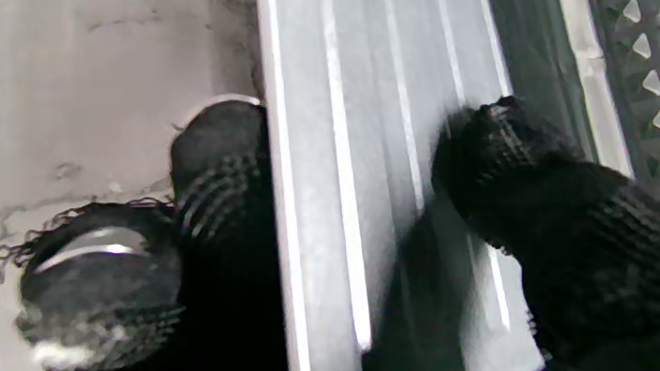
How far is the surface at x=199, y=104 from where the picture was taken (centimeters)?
17.2 cm.
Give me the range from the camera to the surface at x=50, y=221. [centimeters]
13.4 cm.
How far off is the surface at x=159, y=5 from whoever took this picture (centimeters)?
16.9 cm.
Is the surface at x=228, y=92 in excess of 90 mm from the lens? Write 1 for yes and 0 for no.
1
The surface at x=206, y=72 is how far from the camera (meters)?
0.177 m.
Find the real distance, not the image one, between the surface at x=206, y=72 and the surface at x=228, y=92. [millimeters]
10 mm.
